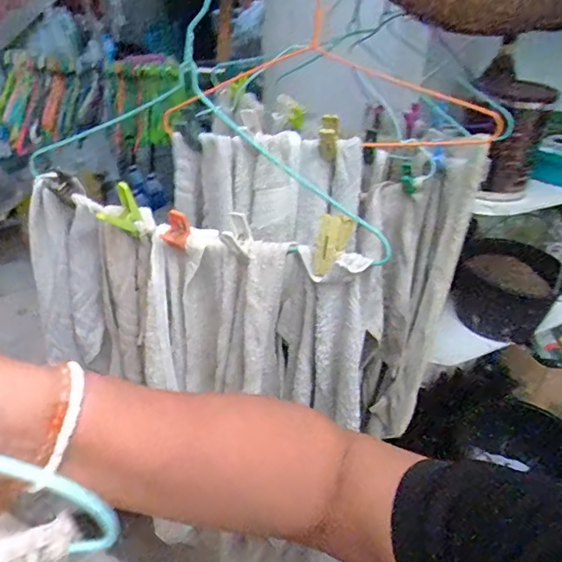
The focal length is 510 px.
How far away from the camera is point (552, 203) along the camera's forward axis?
1.134m

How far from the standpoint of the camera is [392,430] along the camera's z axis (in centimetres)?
107.3

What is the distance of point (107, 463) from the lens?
0.248 meters

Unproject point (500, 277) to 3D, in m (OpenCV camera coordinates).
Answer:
(0.605, -0.011, 1.391)

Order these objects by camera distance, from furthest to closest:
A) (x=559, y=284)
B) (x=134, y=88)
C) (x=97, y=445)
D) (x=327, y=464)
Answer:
(x=134, y=88)
(x=559, y=284)
(x=327, y=464)
(x=97, y=445)

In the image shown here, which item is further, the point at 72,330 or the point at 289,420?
the point at 72,330

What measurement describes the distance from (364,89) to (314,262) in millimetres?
610

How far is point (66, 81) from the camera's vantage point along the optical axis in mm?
1533

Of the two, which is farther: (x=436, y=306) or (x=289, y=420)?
(x=436, y=306)

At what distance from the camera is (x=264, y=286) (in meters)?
0.544

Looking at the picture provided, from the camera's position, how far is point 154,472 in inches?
10.29

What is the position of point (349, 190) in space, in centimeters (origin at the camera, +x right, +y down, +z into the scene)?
(9.0, -12.0, 66.7)

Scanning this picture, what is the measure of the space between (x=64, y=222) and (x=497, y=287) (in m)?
1.221

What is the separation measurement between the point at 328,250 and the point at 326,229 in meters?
0.020

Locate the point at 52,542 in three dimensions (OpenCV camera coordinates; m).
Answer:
(-0.102, 0.116, 0.225)

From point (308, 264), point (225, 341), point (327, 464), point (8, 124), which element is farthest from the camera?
point (8, 124)

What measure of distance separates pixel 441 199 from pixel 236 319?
0.400m

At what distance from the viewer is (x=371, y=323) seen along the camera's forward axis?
0.834 m

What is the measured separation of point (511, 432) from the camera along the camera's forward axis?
1.610 meters

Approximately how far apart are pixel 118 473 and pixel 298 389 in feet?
1.175

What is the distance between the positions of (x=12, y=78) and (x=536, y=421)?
1908 millimetres

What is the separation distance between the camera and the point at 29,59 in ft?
4.936
